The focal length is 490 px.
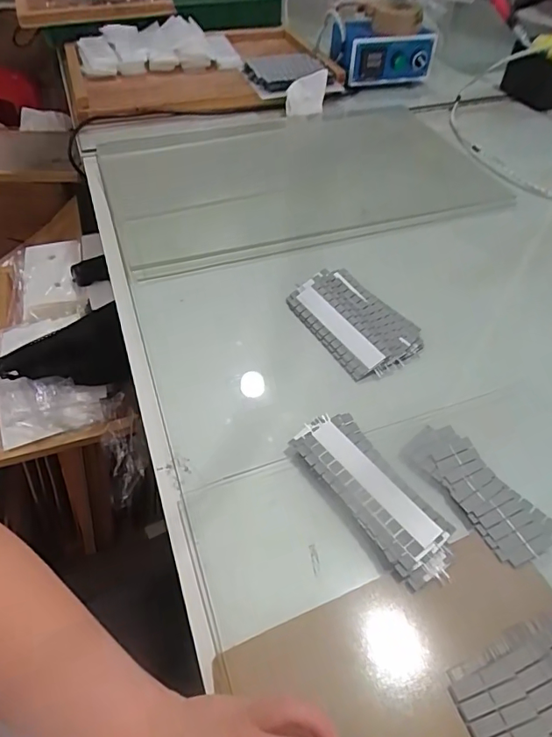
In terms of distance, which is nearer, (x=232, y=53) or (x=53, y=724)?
(x=53, y=724)

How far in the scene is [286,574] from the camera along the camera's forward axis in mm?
365

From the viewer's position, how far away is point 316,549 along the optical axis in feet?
1.242

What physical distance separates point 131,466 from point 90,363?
163 millimetres

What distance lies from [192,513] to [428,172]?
2.071 ft

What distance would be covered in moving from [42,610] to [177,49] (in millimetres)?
943

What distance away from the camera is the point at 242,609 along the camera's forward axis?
1.141 feet

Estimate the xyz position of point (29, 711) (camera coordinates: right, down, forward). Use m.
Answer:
(-0.134, 0.186, 0.268)

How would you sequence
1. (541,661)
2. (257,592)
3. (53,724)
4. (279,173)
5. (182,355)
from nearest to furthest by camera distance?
1. (53,724)
2. (541,661)
3. (257,592)
4. (182,355)
5. (279,173)

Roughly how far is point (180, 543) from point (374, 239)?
1.468ft

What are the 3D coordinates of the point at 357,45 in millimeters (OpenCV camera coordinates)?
(145, -572, 874)

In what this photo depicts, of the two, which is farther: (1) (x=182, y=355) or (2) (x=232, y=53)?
(2) (x=232, y=53)

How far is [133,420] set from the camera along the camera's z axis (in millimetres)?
758

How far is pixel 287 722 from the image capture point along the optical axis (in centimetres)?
27.1

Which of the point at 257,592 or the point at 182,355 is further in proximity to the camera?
the point at 182,355

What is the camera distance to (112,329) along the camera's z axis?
0.732 metres

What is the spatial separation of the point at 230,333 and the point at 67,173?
978mm

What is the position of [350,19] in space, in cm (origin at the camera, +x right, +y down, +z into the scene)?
(13.7, -63.8, 90.4)

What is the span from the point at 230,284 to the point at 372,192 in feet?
0.906

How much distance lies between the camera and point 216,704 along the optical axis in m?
0.293

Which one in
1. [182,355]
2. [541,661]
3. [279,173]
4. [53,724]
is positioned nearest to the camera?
[53,724]

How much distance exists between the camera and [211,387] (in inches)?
26.08

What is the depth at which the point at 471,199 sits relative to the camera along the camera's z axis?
70.6 cm
